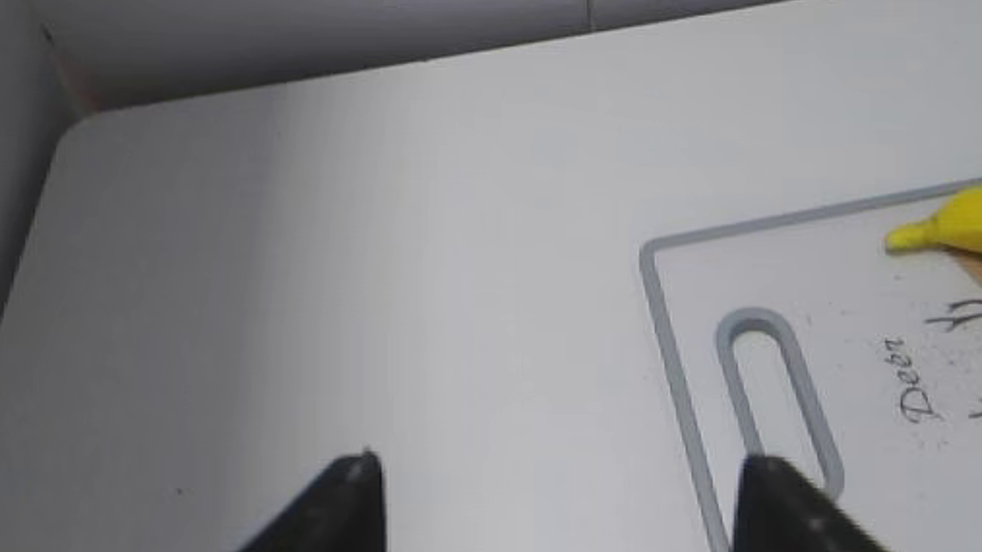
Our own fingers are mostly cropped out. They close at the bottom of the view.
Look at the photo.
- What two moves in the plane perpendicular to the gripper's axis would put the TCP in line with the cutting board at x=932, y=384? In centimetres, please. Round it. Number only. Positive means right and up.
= (19, -14)
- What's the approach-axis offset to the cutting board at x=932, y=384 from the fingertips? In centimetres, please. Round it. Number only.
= 31
